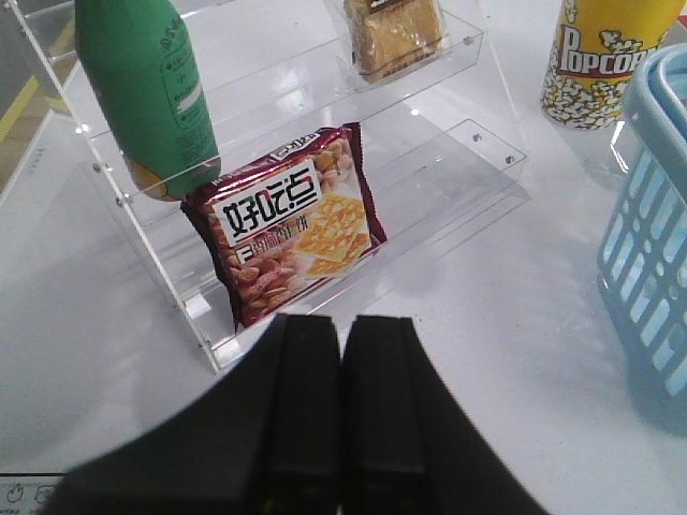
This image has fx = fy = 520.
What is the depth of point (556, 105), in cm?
57.9
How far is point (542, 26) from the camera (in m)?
0.73
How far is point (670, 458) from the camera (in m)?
0.36
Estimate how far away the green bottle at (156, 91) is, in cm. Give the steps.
Real span ≈ 6.2 cm
Opposite edges: (101, 106), (199, 81)
Span in the image = √((199 − 101)² + (106 − 81)²) = 101 px
Depth = focal length × real span ÷ span in the image = 520 × 6.2 ÷ 101 = 31.9 cm
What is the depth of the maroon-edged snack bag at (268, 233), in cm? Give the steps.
Real span ≈ 13.7 cm
Opposite edges: (213, 261), (367, 185)
Span in the image = √((367 − 213)² + (261 − 185)²) = 172 px
Depth = focal length × real span ÷ span in the image = 520 × 13.7 ÷ 172 = 41.4 cm
